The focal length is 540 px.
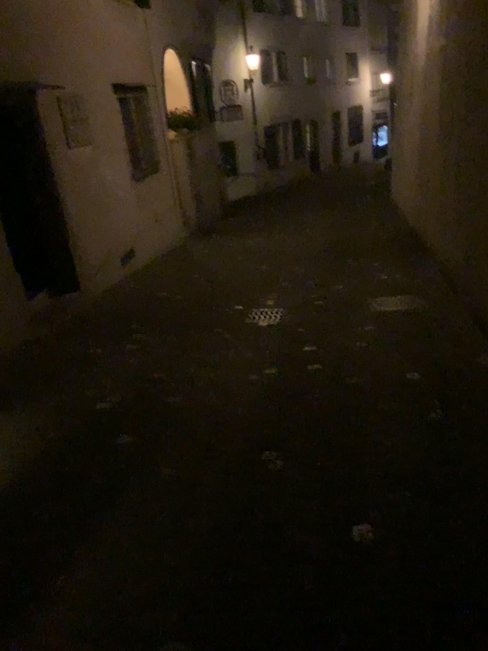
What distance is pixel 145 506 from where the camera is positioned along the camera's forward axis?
8.13ft

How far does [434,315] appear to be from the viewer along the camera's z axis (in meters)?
4.48

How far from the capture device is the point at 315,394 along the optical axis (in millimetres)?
3447

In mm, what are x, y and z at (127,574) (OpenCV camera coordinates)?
(-444, 982, 2064)

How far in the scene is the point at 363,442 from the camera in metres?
2.77

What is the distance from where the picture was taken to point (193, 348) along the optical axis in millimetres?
4527

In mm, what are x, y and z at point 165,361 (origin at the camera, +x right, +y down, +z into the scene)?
(-618, 340, 4285)

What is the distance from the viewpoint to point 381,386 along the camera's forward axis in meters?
3.38

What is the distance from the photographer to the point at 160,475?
2.72 meters

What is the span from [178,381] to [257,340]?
3.05ft

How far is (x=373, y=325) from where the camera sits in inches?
176

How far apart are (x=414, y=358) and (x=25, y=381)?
285 cm

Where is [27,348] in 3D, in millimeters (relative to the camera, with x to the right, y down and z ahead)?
(-1933, 270, 4844)

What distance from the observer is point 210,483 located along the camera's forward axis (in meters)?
2.61
